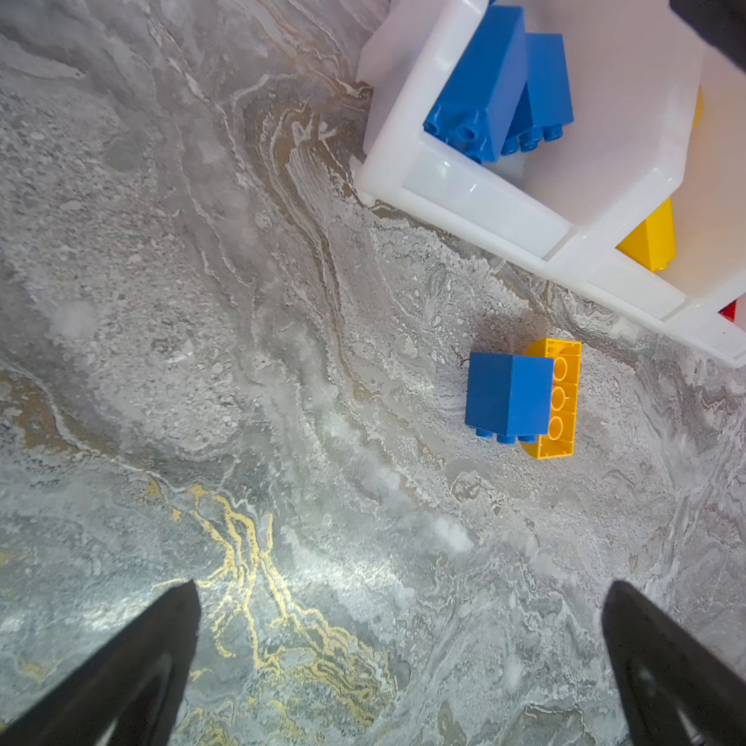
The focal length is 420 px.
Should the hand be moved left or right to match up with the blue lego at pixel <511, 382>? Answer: right
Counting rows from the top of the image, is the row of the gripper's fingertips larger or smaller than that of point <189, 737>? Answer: Smaller.
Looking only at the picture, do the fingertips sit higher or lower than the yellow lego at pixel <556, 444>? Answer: Lower.
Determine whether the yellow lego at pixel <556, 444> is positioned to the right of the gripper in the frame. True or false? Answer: True.
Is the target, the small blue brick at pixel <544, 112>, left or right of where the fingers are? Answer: right
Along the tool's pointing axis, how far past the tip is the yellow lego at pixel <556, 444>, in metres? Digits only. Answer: 0.138
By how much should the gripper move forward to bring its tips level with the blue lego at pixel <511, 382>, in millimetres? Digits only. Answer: 119
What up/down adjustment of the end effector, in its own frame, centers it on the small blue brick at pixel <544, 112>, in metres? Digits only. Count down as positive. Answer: -0.099
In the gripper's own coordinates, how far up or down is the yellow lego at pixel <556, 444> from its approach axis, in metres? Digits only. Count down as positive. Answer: 0.061
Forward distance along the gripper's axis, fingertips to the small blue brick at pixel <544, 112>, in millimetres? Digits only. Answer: 167
